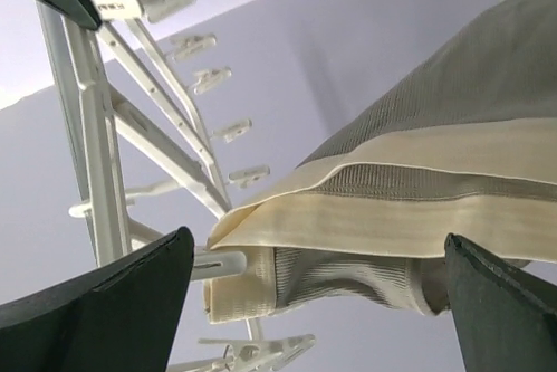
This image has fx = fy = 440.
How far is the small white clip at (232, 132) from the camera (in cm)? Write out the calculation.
Real size ~ 4.9 cm
Edges: (221, 137), (252, 124)
Size in the image = sqrt((252 - 221)**2 + (137 - 124)**2) = 34 px
Depth = focal length * real size / size in the image = 440 * 4.9 / 34 = 63.4 cm
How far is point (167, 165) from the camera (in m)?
0.378
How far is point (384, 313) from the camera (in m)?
0.616
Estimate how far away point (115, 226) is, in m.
0.242
